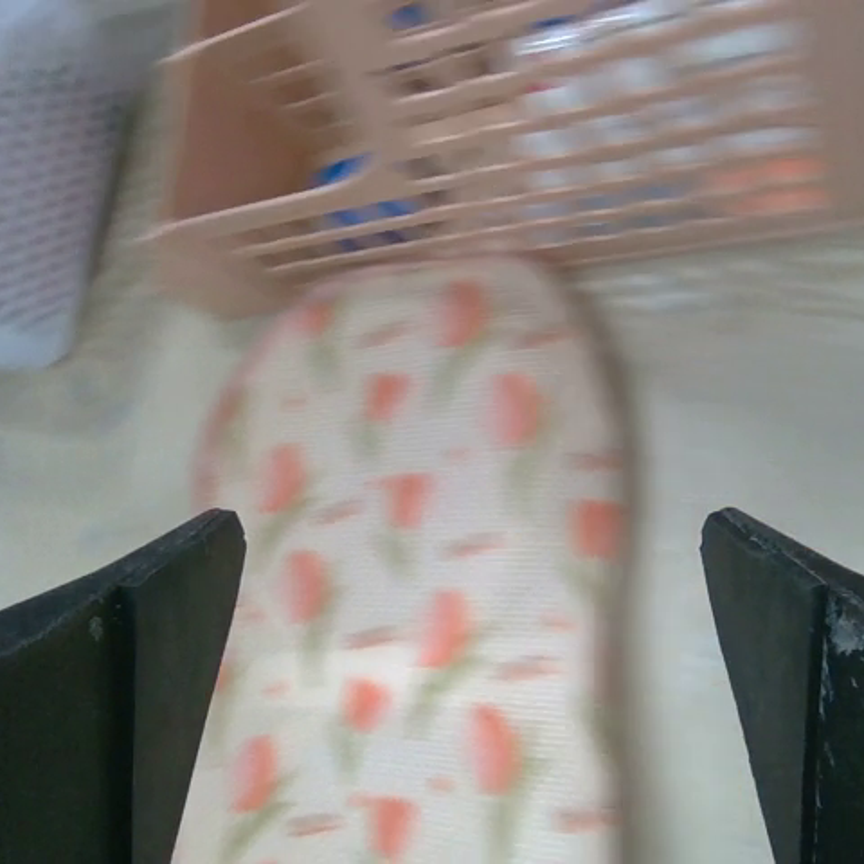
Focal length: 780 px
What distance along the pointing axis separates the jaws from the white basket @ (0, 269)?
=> That'd be 0.241 m.
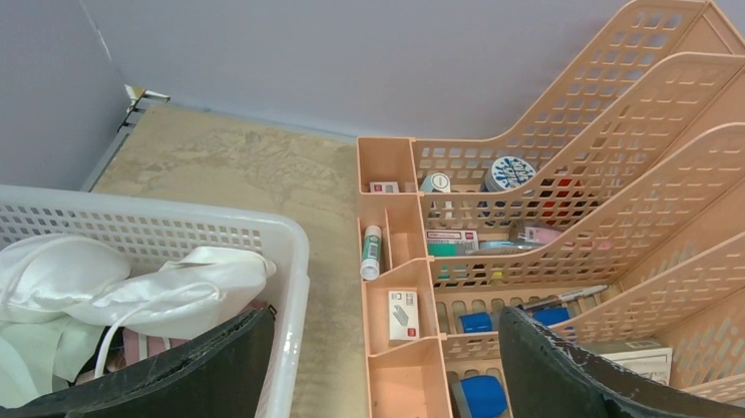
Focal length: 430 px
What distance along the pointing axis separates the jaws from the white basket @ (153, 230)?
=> That'd be 0.202 m.
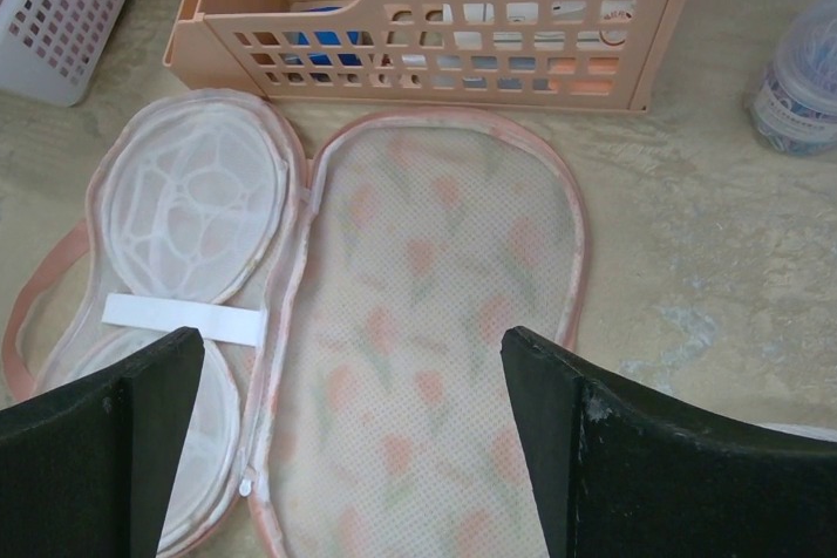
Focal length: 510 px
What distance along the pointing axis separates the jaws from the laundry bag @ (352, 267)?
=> That'd be 0.135 m.
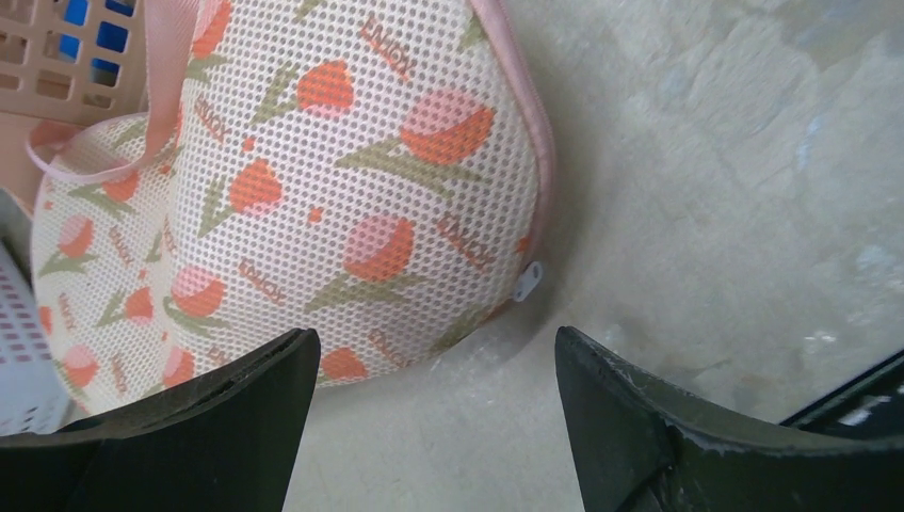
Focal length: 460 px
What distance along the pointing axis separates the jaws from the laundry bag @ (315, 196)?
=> That'd be 0.041 m.
